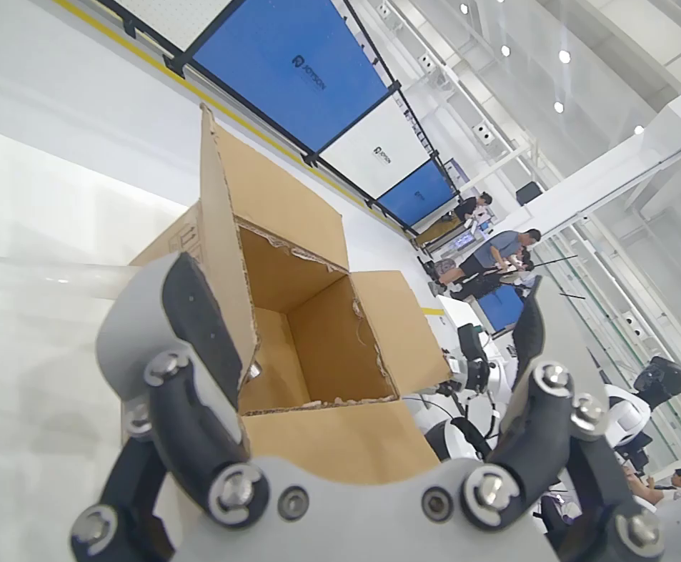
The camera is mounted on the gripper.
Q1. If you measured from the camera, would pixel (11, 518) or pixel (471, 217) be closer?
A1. Pixel (11, 518).

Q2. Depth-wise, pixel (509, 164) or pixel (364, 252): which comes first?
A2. Pixel (364, 252).

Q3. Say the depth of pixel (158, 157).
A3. 165 centimeters.

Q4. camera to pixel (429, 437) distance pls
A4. 195 centimeters.

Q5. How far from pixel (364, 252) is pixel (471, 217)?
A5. 261 centimeters.

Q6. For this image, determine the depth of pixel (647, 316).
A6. 573 centimeters.

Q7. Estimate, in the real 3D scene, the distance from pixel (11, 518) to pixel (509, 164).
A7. 748 centimeters.

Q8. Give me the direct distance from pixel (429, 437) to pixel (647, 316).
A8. 637 centimeters.

